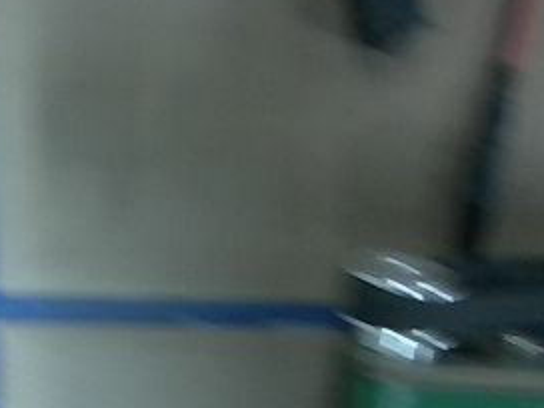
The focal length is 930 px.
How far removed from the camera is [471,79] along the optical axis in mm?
303

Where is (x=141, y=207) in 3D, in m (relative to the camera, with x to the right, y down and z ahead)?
(-0.042, 0.001, 0.296)

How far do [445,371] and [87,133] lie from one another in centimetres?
12.7

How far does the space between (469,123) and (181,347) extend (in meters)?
0.118

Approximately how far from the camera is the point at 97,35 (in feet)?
0.916

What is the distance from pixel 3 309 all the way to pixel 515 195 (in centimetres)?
17.1

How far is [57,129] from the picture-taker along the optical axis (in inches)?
11.20

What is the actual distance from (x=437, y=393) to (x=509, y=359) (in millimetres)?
23

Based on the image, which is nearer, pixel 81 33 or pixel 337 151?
pixel 81 33

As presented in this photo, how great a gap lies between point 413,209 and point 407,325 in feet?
0.242

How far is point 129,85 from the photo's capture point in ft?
0.935

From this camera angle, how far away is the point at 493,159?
12.05 inches

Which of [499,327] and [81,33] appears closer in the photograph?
[499,327]

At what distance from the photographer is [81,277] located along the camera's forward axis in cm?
29.8

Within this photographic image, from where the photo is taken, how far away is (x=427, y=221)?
313 millimetres

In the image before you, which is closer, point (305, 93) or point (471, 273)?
point (471, 273)

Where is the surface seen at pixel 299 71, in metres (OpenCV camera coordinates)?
(0.008, -0.041, 0.293)

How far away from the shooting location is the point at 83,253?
296 mm

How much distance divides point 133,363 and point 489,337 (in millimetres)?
117

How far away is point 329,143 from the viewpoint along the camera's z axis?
301 millimetres

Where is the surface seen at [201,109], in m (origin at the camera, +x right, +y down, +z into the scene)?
(-0.022, -0.030, 0.291)

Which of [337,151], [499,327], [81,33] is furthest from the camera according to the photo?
[337,151]

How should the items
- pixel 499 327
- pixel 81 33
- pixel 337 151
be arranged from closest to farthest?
pixel 499 327 → pixel 81 33 → pixel 337 151
